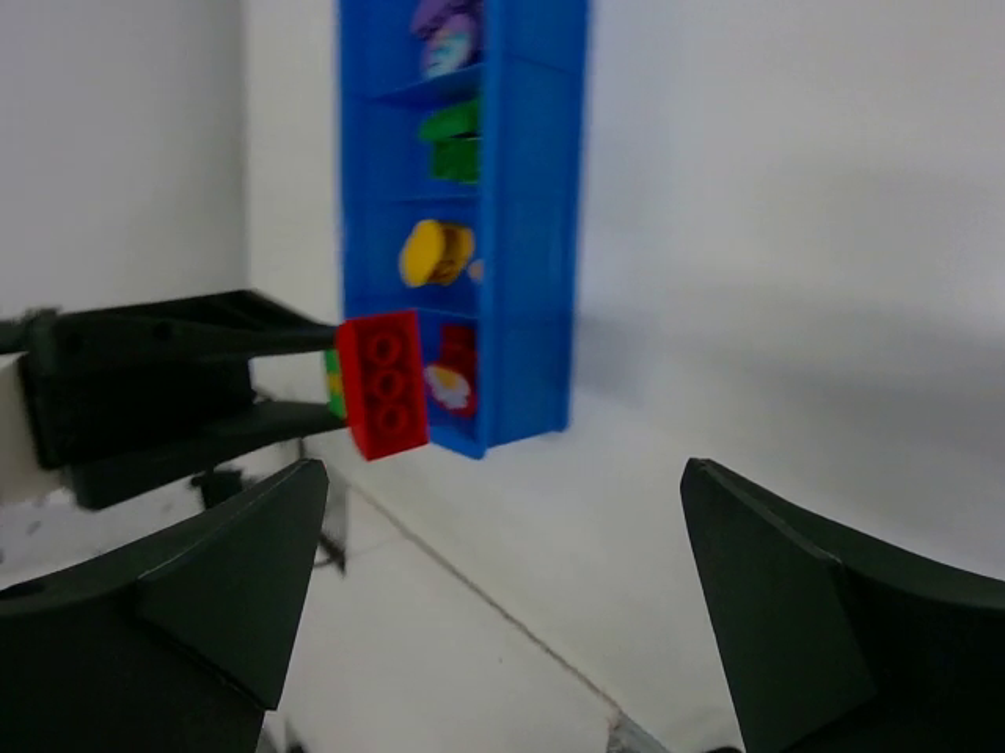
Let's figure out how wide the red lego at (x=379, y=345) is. About 0.035 m.
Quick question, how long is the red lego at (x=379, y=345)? About 0.062 m.
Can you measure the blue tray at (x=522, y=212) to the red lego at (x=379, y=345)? About 0.169 m.
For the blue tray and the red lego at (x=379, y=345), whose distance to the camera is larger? The blue tray.
